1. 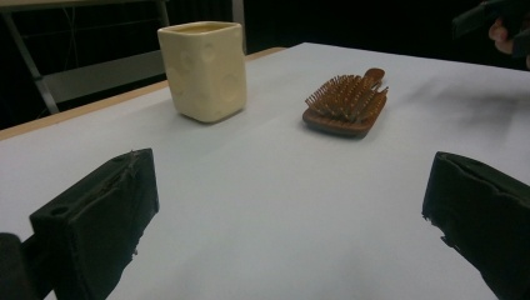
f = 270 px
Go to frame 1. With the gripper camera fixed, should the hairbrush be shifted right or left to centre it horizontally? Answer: Left
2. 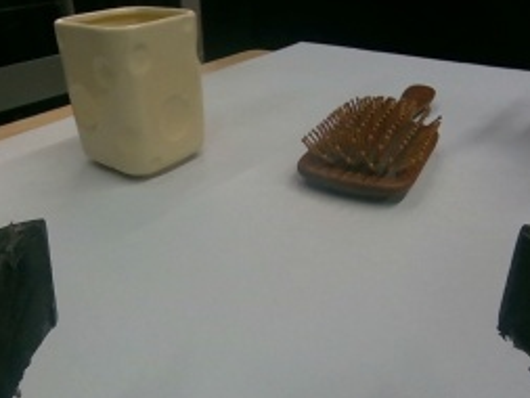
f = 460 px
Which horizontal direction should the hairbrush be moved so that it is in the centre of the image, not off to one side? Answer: Left
